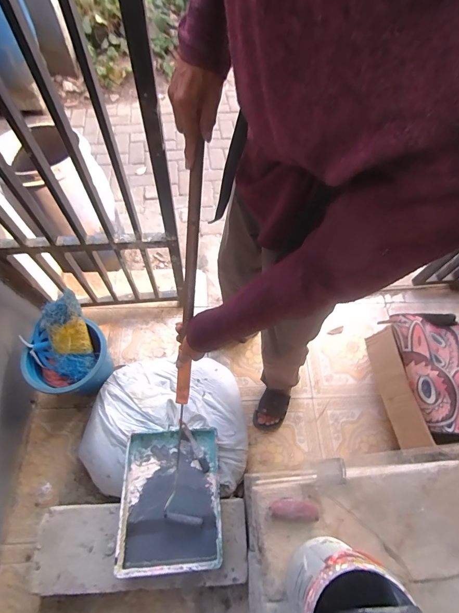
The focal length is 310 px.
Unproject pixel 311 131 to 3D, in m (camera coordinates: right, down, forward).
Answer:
(0.063, -0.132, 0.235)

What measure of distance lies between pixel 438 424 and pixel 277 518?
632 millimetres

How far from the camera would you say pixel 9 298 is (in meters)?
1.010

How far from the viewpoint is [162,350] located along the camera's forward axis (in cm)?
126.8

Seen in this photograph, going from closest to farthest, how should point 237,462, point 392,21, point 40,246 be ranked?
point 392,21 < point 40,246 < point 237,462

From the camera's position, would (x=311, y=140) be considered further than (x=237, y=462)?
No

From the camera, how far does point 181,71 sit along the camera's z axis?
1.314 ft

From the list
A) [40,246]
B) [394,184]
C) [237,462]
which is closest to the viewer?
[394,184]

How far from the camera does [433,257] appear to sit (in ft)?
0.750

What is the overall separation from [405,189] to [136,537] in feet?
3.510

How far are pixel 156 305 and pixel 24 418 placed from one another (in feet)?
2.048

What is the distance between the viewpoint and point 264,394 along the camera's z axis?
3.784 ft

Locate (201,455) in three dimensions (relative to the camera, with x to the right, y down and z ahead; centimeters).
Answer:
(-9.0, 47.3, 97.3)

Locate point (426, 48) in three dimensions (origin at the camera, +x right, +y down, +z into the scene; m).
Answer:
(0.093, -0.122, 0.147)

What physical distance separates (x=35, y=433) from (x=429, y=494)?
121.3cm

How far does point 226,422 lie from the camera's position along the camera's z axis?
1063 mm

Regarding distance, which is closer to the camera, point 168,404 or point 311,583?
point 311,583

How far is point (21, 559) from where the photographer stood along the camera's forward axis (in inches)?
36.99

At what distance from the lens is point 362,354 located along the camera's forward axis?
1292 millimetres

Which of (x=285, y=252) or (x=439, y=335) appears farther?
(x=439, y=335)

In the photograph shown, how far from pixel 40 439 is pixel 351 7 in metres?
1.334

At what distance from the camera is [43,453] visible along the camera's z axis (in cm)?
107.3

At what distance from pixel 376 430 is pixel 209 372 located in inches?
26.73
